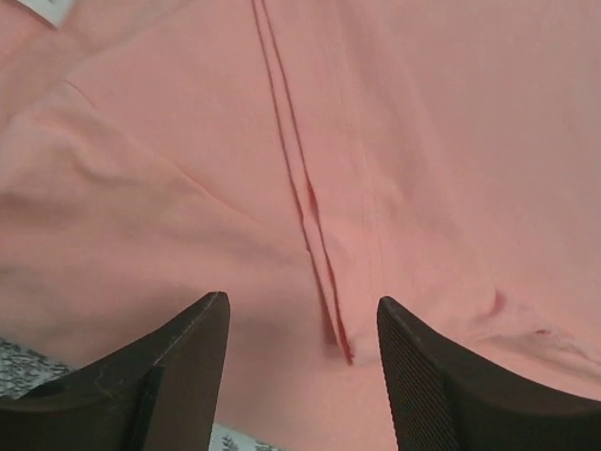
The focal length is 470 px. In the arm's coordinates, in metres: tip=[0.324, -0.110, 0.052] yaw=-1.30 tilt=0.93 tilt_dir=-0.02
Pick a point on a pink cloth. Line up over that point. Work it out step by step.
Pink cloth: at (310, 138)
Where the gripper would land: (264, 295)
Gap right in the image ≈ 0.018 m
Gap up in the image ≈ 0.062 m
Image right, in the arm's axes = (cos(yaw), sin(yaw)) = (cos(-1.30), sin(-1.30)) = (0.267, -0.964)
Image up, in the arm's axes = (-sin(yaw), cos(yaw)) = (0.964, 0.267)
Move = gap right · image right + gap up · image up = 0.018 · (0.267, -0.964) + 0.062 · (0.964, 0.267) = (0.065, -0.001) m
Goal = tip + move = (0.324, -0.110) + (0.065, -0.001) = (0.389, -0.111) m
Distance to move = √(0.065² + (-0.001)²) = 0.065 m
Lined up before the move (within 0.02 m)? 0.065 ≥ 0.02, so no
